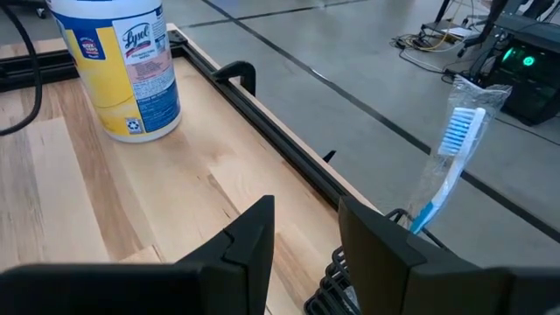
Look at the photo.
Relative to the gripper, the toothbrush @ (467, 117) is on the right.
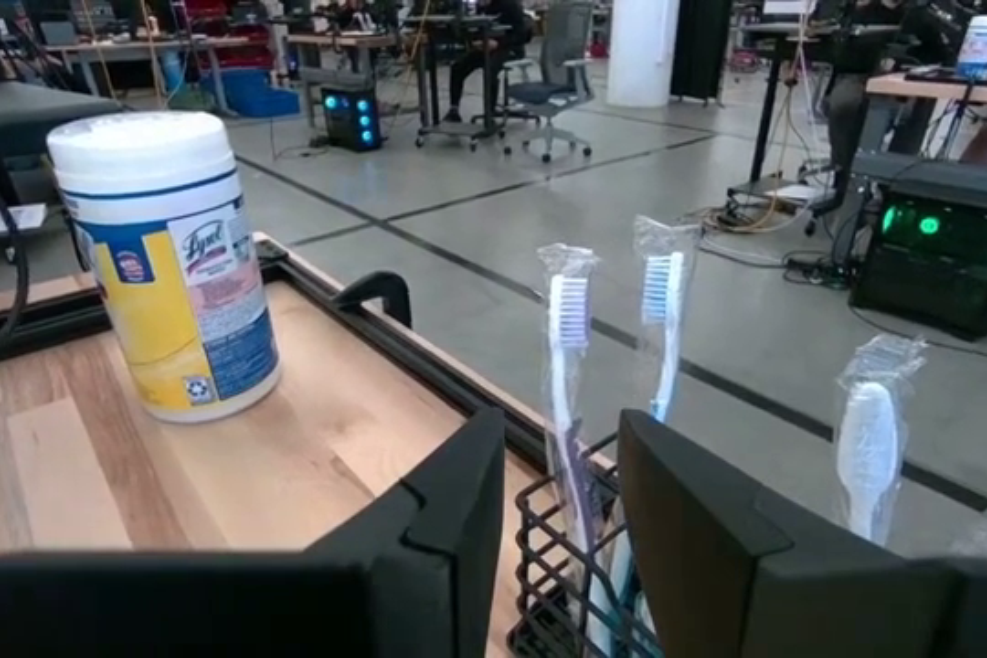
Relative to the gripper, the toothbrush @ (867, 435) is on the right.
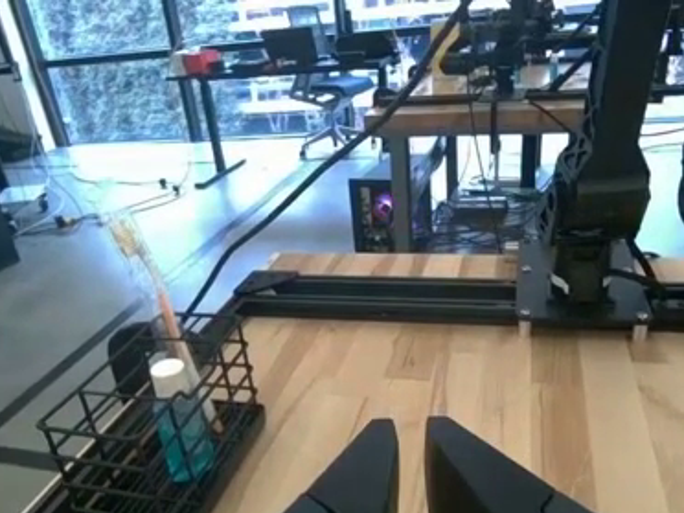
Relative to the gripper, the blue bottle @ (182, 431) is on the left.
